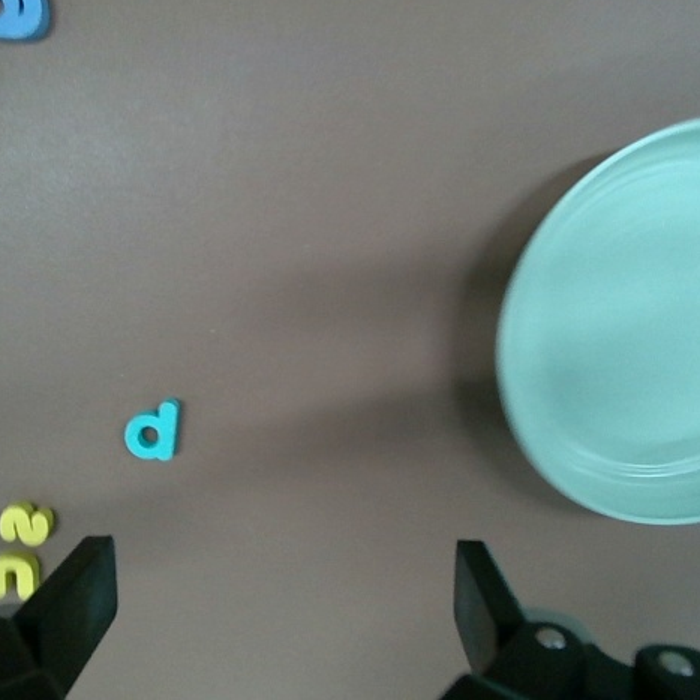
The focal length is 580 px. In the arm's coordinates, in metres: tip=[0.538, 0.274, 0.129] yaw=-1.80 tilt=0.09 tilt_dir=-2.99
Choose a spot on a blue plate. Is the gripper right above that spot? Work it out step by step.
Blue plate: pixel (649, 358)
Where the gripper would land: (295, 403)
Error right in the image ≈ 0.183 m
Error up in the image ≈ 0.023 m
Image right, in the arm's axes = (cos(yaw), sin(yaw)) = (cos(-1.80), sin(-1.80)) = (-0.227, -0.974)
Image up, in the arm's axes = (-sin(yaw), cos(yaw)) = (0.974, -0.227)
Move = error right × image right + error up × image up = 0.183 × (-0.227, -0.974) + 0.023 × (0.974, -0.227) = (-0.019, -0.183) m
Goal = tip + move = (0.538, 0.274) + (-0.019, -0.183) = (0.519, 0.091) m
Distance to move = √((-0.019)² + (-0.183)²) = 0.184 m
Lined up (within 0.02 m)? 0.184 ≥ 0.02, so no
